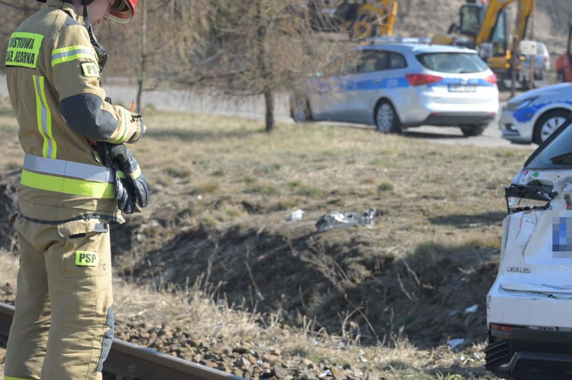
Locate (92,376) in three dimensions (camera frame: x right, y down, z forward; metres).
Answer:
(-0.87, 0.84, 5.05)

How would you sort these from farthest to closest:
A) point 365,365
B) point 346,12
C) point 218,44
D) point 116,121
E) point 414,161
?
point 346,12 > point 218,44 > point 414,161 > point 365,365 > point 116,121

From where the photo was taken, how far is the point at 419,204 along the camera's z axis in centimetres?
1264

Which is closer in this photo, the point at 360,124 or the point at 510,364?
the point at 510,364

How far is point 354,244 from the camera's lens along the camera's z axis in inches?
432

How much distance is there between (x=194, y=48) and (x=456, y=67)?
5311 mm

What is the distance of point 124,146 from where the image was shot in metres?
5.09

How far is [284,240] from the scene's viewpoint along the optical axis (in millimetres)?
11681

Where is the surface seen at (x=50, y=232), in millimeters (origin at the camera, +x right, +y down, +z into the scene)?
(-1025, 186, 4952)

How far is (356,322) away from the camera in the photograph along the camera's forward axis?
33.2 feet

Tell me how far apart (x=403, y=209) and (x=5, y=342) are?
18.2ft

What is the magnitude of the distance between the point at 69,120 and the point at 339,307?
589 cm

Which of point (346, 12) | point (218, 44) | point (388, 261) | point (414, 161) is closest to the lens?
point (388, 261)

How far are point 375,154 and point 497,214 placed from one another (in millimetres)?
5702

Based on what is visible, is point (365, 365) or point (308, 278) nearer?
point (365, 365)

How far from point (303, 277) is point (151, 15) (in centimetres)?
1395

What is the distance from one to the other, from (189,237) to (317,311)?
290 centimetres

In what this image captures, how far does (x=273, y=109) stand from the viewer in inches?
836

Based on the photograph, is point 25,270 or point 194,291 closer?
point 25,270

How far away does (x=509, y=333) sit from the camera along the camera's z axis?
17.1 feet

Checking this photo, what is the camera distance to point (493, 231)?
35.4ft

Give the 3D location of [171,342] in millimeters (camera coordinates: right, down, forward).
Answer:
(-810, 1076, 7925)

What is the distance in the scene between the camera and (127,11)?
526 cm
